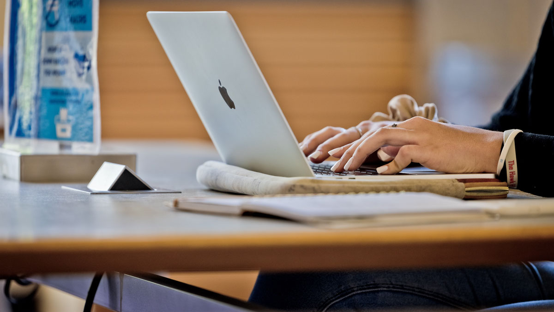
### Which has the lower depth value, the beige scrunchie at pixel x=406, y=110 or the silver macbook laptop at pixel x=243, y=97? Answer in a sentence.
Pretty sure it's the silver macbook laptop.

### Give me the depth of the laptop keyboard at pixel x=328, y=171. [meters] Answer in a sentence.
I'd estimate 1.047 m.

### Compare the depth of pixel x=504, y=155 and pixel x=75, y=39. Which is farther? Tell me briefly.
Probably pixel x=75, y=39.

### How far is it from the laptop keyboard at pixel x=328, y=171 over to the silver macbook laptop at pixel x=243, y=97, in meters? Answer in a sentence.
I'd say 0.164 m.

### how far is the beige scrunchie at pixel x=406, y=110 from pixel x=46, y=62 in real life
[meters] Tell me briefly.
Roughly 0.493 m in a straight line.

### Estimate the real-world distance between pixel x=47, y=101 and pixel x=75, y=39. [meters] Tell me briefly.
Around 0.097 m, point to point.

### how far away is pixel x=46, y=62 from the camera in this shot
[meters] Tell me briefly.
Approximately 1.202 m.

